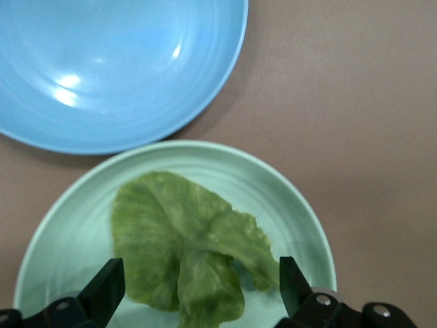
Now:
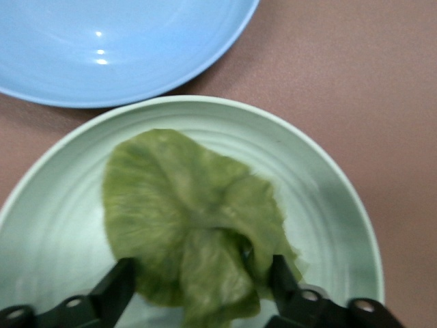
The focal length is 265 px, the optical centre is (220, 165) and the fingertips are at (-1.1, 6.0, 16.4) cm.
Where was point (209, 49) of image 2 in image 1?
[196, 97]
